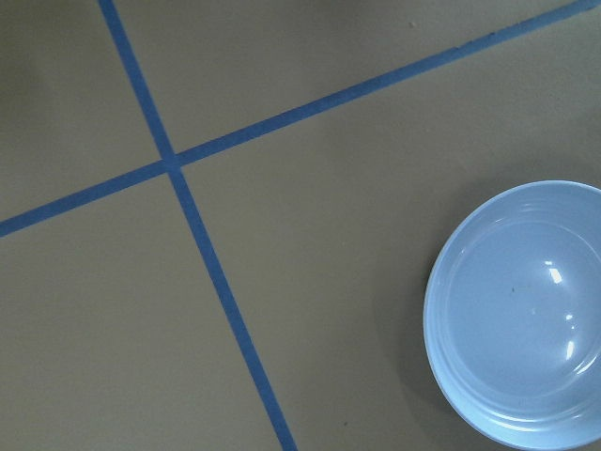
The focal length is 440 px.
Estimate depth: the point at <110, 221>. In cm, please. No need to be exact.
about 29 centimetres
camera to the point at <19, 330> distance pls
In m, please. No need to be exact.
about 0.28 metres
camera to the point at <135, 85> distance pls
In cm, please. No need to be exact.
about 29 centimetres
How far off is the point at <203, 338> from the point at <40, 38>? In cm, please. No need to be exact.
about 23 centimetres
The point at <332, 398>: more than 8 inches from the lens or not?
yep
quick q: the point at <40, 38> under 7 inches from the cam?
nope
